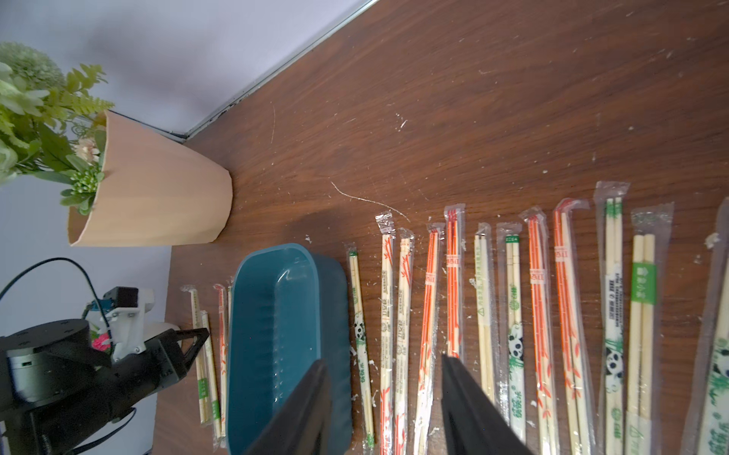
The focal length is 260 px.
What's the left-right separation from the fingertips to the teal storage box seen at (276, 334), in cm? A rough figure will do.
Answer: left by 15
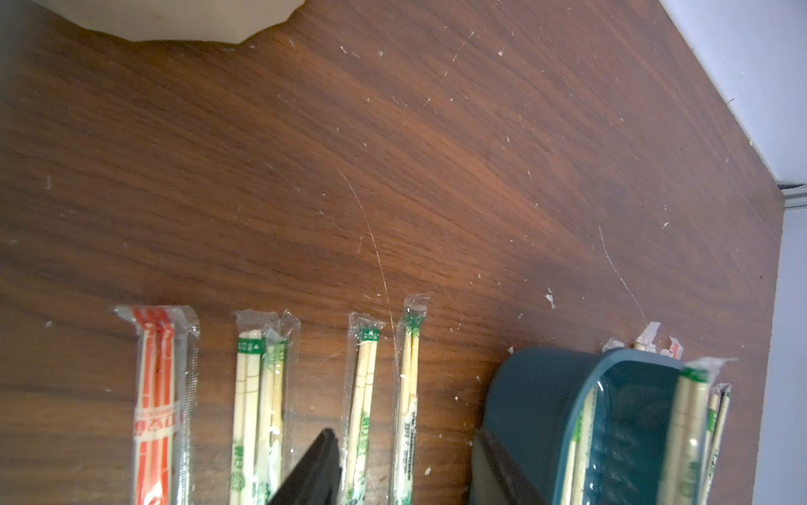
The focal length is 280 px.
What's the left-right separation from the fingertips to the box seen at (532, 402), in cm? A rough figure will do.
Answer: right by 7
